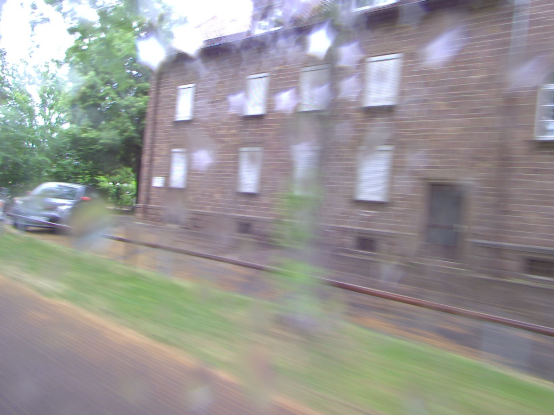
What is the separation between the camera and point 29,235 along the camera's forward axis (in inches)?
359

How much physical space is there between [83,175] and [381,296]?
2161cm

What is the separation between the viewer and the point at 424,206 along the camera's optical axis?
11.9 m

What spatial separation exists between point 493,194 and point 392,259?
356 centimetres

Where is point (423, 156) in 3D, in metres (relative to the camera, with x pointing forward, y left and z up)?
(11.99, -4.85, 1.62)

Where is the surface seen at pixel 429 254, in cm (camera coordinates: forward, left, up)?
(1188, -503, -151)

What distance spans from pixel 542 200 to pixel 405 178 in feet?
12.4

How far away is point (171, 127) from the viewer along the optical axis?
18171 mm

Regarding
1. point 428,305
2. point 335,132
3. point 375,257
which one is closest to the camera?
point 335,132

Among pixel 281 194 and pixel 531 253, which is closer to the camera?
pixel 531 253

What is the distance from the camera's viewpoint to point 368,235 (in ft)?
41.6

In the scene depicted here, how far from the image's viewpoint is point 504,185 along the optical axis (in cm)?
1066

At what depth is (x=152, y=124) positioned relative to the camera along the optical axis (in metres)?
18.9

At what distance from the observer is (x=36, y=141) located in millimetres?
19710

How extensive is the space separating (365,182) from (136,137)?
16311mm

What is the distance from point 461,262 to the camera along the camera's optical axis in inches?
442

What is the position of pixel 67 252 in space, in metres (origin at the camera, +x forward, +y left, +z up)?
(7.20, 4.32, -0.90)

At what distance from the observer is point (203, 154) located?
16.9 meters

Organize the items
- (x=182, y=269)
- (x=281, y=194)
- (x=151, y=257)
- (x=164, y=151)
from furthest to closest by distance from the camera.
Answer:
(x=164, y=151) > (x=281, y=194) > (x=151, y=257) > (x=182, y=269)

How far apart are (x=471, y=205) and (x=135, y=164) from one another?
951 inches

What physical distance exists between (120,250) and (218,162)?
8284 millimetres

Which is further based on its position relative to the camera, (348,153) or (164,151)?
(164,151)

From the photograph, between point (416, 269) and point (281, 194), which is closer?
point (416, 269)
